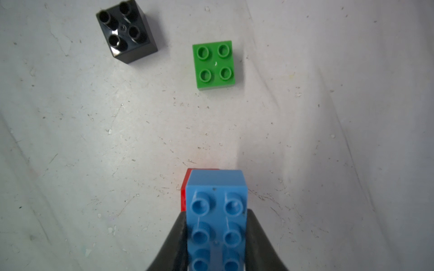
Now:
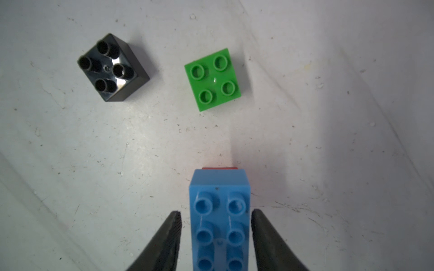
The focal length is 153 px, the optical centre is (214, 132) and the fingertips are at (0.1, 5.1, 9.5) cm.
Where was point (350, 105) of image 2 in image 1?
[318, 117]
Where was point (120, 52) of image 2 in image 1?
[138, 18]
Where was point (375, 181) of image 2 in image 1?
[328, 184]
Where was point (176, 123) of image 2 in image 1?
[173, 97]
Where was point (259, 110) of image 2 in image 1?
[247, 102]
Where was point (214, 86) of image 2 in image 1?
[214, 68]
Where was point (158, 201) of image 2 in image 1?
[139, 166]
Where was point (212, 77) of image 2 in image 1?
[214, 61]
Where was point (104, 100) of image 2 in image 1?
[112, 55]
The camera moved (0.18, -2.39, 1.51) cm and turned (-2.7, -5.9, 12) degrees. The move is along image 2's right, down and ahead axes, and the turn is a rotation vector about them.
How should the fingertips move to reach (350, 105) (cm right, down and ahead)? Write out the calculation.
Same point in image 1: (318, 117)
Lens distortion: small
With the camera's turn undone = (318, 117) rotated by (2.7, 5.9, -12) degrees = (337, 83)
Shift in y = 83 - 105 = -22 px
Pixels from centre = 83 - 132 = -49 px
Depth = (focal length * move down - pixels from centre * move ahead) / shift = (153 * (-2.39) - (-49) * 1.51) / (-22) = (-365.67 - (-73.99)) / (-22) = -291.68 / (-22) = 13.3 cm
Right of the camera ≈ 11.9 cm
Down from the camera ≈ -2.2 cm
From the fingertips = (right, down, depth) - fingertips = (11.9, -2.2, 13.3) - (0.1, 5.1, 9.5) = (11.8, -7.3, 3.8) cm
Is that point where the fingertips would close? no
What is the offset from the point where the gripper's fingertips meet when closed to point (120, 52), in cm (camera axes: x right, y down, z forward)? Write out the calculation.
Same point in image 1: (138, 18)
Lens distortion: small, but non-square pixels can throw off triangulation
Estimated depth ≈ 10.5 cm
Right of the camera ≈ -6.5 cm
Down from the camera ≈ -5.1 cm
From the fingertips = (right, down, depth) - fingertips = (-6.5, -5.1, 10.5) - (0.1, 5.1, 9.5) = (-6.6, -10.2, 1.0) cm
Is that point where the fingertips would close? no
